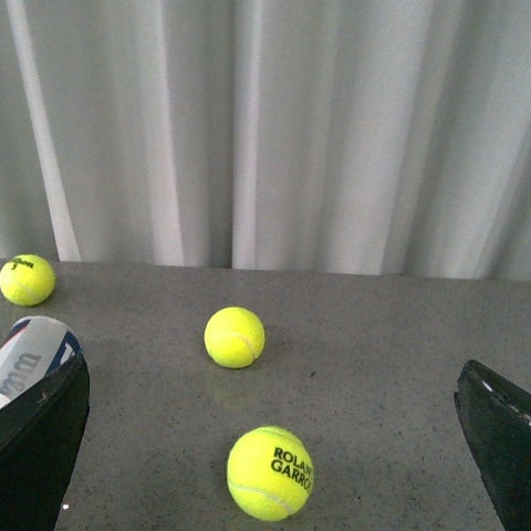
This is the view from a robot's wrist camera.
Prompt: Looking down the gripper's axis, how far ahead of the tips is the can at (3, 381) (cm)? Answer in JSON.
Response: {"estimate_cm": 17.1}

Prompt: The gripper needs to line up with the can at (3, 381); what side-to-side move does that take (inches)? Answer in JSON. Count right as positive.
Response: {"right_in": -7.1}

